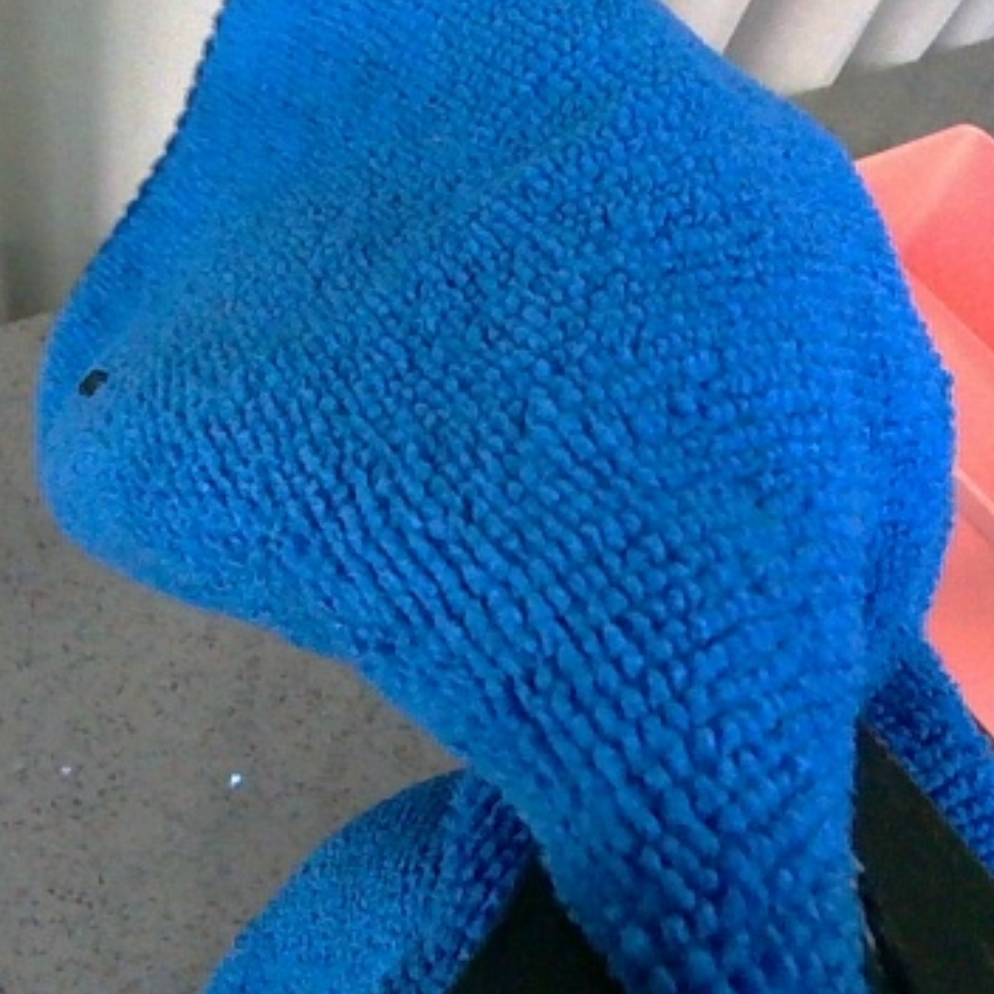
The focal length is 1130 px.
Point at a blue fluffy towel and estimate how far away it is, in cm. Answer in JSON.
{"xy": [495, 362], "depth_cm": 8.5}
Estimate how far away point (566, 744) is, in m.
0.069
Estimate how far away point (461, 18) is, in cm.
12.5
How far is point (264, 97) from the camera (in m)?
0.129
